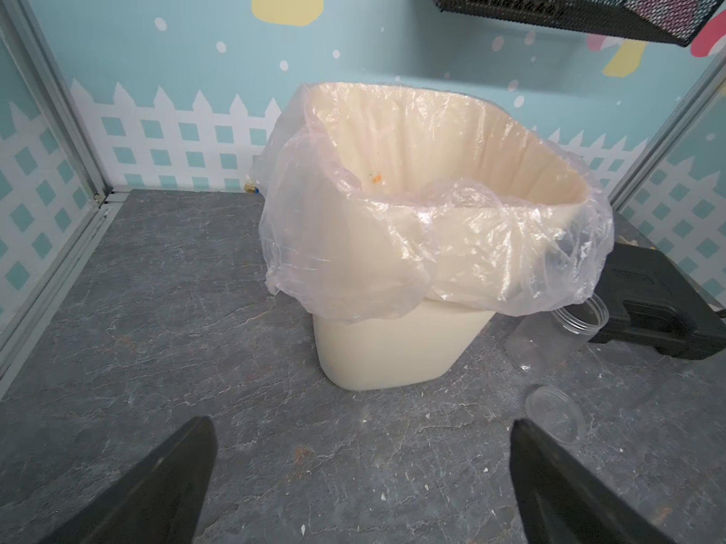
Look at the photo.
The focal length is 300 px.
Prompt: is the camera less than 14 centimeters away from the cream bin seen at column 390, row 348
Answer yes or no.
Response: No.

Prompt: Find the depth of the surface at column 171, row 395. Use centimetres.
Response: 33.8 centimeters.

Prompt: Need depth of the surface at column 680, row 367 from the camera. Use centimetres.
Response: 47.7 centimeters.

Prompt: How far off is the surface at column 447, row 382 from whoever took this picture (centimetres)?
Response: 40.0 centimeters.

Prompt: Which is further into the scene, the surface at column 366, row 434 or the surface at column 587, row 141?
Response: The surface at column 587, row 141.

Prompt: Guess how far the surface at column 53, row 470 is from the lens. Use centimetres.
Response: 28.1 centimeters.

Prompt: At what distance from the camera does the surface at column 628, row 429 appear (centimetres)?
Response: 39.7 centimeters.

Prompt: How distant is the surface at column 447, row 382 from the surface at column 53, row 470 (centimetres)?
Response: 41.4 centimeters.

